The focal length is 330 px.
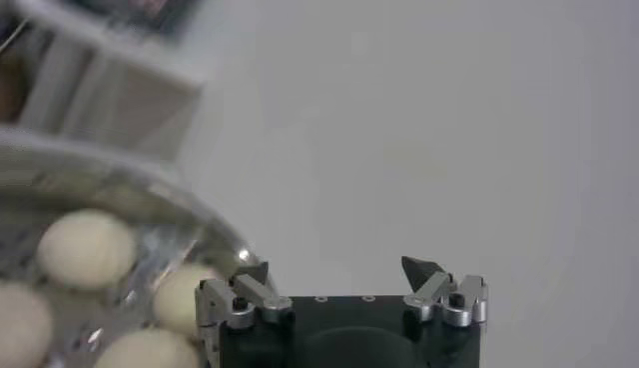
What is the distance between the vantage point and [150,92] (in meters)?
0.995

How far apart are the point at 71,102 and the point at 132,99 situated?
0.290 m

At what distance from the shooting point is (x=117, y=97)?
1126mm

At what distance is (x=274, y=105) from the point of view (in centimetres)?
69.2

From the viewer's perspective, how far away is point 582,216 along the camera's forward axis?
0.366 metres

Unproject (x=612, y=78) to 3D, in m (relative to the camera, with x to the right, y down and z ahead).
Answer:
(0.339, -0.130, 0.380)

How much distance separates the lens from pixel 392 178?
51.8 centimetres

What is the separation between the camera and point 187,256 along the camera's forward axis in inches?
14.60

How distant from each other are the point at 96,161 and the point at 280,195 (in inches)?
13.76

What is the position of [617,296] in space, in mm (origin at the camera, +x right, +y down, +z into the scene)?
(305, 109, 336)

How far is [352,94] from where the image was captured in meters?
0.589

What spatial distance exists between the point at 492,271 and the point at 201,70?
0.808m

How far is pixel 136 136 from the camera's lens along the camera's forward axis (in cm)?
100.4

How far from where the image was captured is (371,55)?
581 mm

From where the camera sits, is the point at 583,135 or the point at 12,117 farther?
the point at 12,117

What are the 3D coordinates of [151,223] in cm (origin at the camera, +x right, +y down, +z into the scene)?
(-19.3, 3.8, 37.0)

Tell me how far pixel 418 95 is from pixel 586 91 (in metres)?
0.212

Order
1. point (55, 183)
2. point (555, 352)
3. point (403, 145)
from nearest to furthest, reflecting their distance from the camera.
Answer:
point (55, 183) < point (555, 352) < point (403, 145)

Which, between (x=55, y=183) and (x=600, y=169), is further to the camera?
(x=600, y=169)

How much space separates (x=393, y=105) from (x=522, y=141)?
199 millimetres

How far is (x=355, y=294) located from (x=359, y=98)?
0.331m

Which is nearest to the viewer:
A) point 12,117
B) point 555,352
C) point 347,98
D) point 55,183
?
point 55,183
